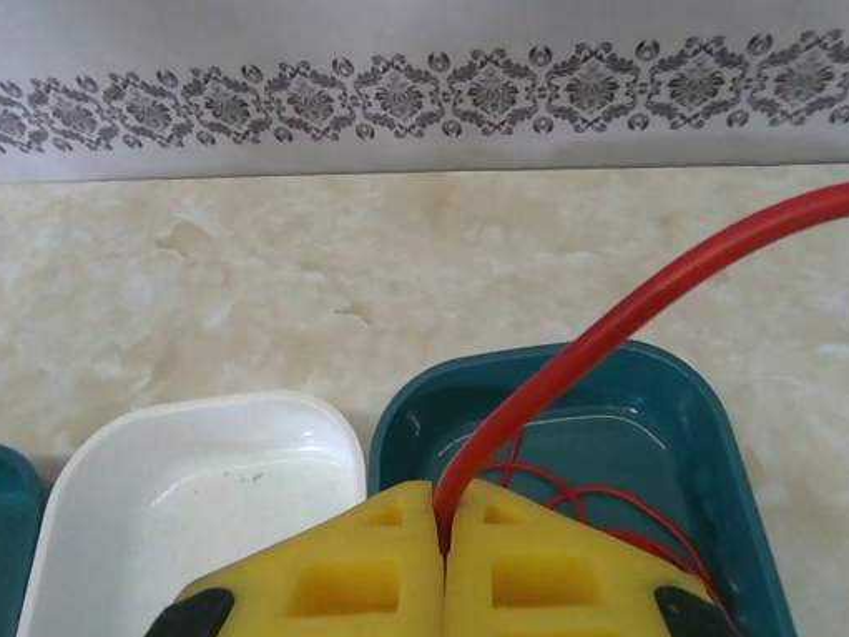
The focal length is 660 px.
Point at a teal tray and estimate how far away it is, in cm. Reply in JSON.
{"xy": [642, 426], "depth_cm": 35.0}
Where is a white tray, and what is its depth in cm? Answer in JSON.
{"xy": [176, 489], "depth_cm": 37.9}
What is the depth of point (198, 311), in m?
0.445
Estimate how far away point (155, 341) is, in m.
0.439
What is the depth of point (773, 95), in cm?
38.3
